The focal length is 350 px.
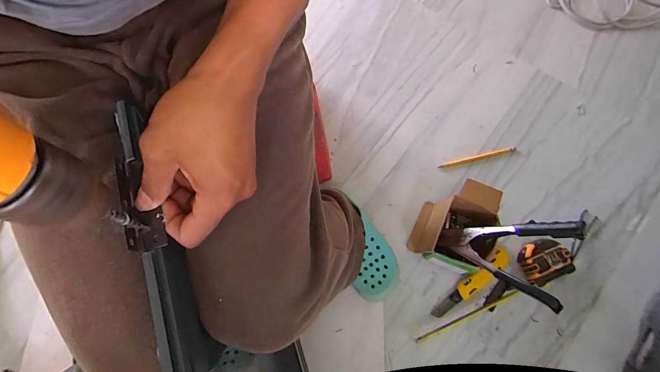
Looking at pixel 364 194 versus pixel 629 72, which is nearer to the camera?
pixel 364 194

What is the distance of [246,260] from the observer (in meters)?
0.279

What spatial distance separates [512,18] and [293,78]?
2.797ft

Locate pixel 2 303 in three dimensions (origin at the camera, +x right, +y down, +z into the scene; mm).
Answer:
(-709, 254, 758)

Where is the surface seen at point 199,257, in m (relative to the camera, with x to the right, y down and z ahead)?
(-0.106, 0.058, 0.285)

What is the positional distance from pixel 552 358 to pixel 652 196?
0.433 meters

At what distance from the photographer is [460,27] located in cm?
91.4

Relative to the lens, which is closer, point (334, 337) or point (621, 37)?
point (334, 337)

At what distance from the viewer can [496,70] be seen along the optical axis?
901 millimetres

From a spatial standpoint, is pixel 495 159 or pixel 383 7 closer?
pixel 495 159

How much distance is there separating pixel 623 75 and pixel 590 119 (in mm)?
175

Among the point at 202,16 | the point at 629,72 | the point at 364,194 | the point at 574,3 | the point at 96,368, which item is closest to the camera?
the point at 96,368

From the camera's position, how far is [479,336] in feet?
2.328

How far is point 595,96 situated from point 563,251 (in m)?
0.421

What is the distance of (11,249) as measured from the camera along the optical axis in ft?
2.609

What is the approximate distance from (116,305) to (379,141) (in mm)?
660

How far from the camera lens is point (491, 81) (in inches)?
34.96

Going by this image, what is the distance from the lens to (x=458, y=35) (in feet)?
2.999

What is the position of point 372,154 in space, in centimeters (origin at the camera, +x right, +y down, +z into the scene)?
(9.8, -7.3, 81.3)

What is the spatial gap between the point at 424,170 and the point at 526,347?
412 mm

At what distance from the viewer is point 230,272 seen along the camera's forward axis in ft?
0.914

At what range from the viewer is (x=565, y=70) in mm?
941

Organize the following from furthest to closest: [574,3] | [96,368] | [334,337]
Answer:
1. [574,3]
2. [334,337]
3. [96,368]
